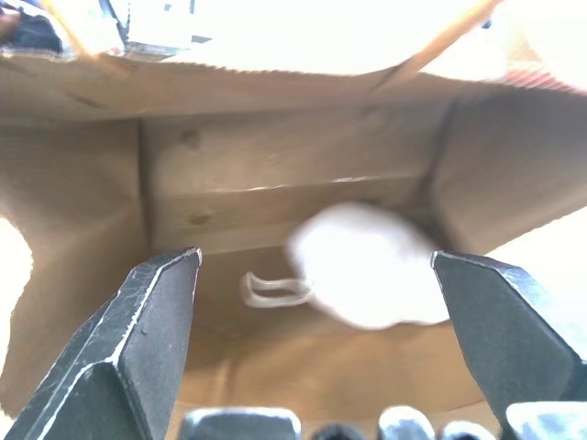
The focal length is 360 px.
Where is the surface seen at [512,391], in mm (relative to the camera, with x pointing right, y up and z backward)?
(45, -35, -72)

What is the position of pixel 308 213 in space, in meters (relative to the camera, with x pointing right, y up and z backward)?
(0.012, 0.004, -0.236)

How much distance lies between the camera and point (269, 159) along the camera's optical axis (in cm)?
22.5

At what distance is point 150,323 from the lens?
0.227 ft

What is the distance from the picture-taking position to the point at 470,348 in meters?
0.09

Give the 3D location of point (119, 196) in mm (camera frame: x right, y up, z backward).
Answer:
(-91, 12, -194)

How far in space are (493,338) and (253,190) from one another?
0.17 meters

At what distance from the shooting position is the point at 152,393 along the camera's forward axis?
0.07 metres

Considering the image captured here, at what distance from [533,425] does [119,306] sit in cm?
7.2

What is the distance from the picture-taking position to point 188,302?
9.3cm

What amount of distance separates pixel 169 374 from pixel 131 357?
0.02 metres

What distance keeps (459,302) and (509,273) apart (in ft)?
0.07

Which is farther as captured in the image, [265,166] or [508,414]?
[265,166]

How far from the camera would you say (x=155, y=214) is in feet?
0.74

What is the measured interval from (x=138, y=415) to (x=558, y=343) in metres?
0.07

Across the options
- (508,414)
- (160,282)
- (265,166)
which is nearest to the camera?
(508,414)

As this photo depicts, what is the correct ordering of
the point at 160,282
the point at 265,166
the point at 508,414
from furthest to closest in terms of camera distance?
the point at 265,166
the point at 160,282
the point at 508,414

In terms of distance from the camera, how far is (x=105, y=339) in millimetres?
62

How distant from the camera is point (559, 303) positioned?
68 mm

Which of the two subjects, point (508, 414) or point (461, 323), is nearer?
point (508, 414)

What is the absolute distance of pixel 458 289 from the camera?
0.10m

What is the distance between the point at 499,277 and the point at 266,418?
0.183 feet
